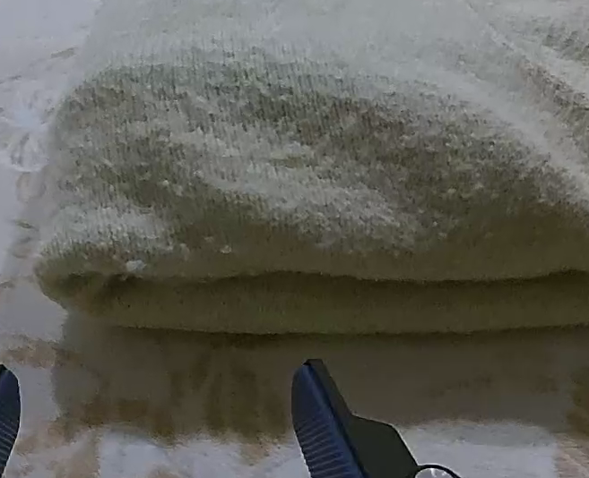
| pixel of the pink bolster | Not in this picture |
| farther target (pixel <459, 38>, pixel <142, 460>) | Pixel <459, 38> |
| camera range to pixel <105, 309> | 16.7 centimetres |
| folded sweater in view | Yes |
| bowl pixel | Not in view |
